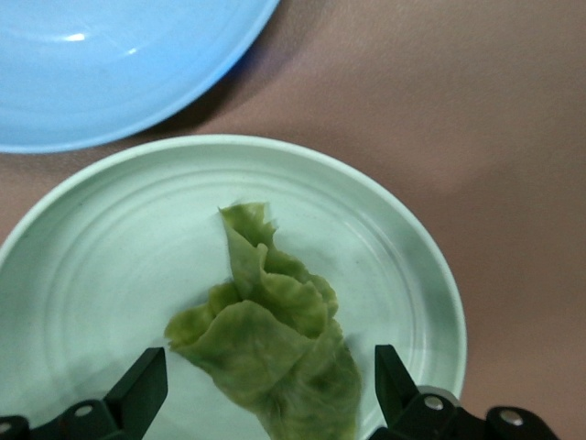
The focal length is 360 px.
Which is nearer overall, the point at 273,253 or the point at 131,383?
the point at 131,383

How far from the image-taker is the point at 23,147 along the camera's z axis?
11.6 cm

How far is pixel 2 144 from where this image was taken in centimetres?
11.6

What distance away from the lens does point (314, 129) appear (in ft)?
0.480

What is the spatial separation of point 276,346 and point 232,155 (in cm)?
7.1

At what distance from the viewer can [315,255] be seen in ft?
0.492

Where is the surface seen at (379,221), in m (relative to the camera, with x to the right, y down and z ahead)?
(0.033, 0.000, 0.140)

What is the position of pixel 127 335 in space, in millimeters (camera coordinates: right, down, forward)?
(-76, 51, 159)

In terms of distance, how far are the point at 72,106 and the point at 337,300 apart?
0.422ft

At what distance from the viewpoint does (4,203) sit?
14.8 centimetres

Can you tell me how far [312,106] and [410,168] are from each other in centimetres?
5.0

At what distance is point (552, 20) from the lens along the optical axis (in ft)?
0.461

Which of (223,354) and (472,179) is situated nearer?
(223,354)

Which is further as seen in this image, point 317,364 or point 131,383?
point 317,364

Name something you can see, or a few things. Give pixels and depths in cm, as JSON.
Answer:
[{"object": "pale green plate", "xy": [110, 257], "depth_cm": 14.7}, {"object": "wrinkly green lettuce", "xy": [271, 339], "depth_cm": 12.8}, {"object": "bare blue plate", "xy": [110, 65], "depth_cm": 12.7}]

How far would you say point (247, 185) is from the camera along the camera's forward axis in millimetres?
138

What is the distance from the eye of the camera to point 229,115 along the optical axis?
5.62 inches
